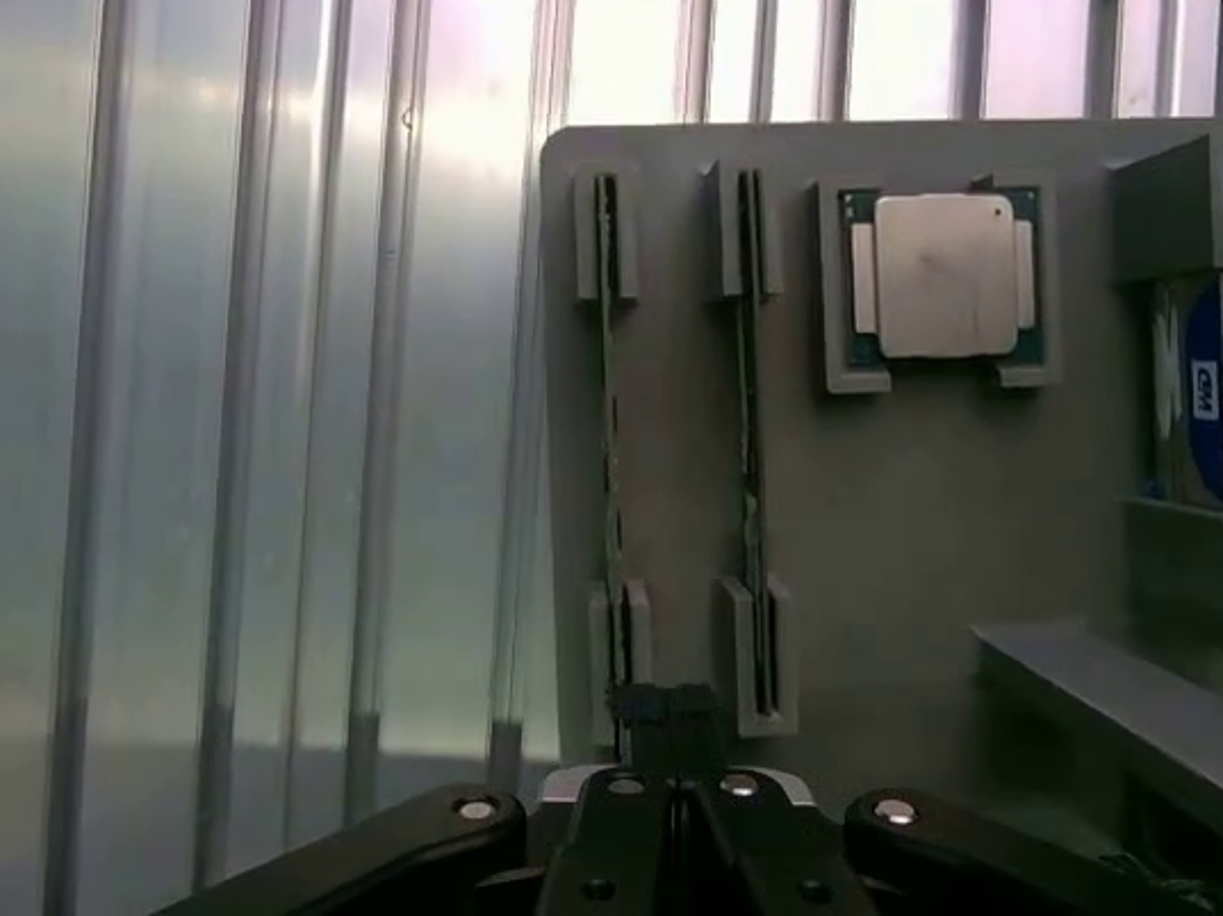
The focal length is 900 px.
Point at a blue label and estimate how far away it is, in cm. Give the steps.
Location: (1203, 379)
Opposite edges: (1200, 297), (1205, 486)
Size in pixels = √((1205 − 1200)² + (486 − 297)²) = 189 px
Real size ≈ 4.8 cm
Depth = focal length × real size / size in pixels = 900 × 4.8 / 189 = 22.9 cm
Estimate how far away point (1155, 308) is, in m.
0.244
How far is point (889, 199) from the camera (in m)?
0.234
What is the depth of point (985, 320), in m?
0.235
